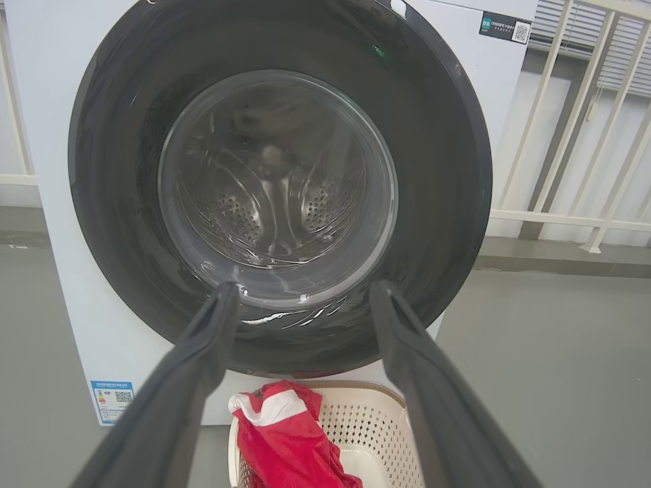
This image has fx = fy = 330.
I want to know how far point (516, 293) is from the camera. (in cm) 138.5 cm
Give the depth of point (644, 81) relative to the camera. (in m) 1.549 m
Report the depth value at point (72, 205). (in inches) 16.4 in
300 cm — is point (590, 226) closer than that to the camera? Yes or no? yes
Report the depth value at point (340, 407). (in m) 0.609 m
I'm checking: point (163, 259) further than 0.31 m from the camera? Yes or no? yes
